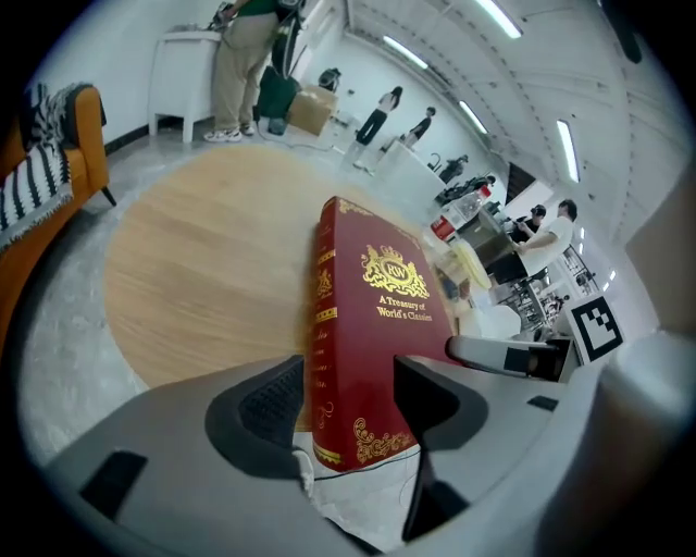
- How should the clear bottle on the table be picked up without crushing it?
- Grip it gently around the middle and keep it upright.
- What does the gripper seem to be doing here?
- Grasping a red hardcover book
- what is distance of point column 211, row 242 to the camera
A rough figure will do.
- 5 inches
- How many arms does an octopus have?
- Eight arms
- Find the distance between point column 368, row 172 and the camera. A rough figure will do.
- 80 inches
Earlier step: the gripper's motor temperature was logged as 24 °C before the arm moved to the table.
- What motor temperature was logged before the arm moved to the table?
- 24 °C
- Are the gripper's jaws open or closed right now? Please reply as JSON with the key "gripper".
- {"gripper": "open"}
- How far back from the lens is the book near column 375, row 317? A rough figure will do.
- 6 inches
